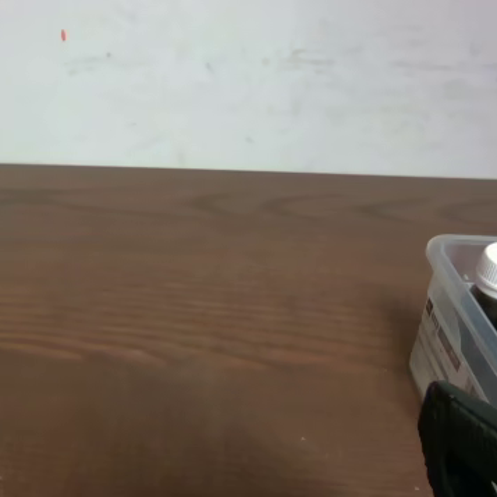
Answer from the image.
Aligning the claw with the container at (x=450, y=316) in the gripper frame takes 5.7 inches right and 3.0 inches down.
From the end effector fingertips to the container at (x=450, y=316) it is 8.6 inches.
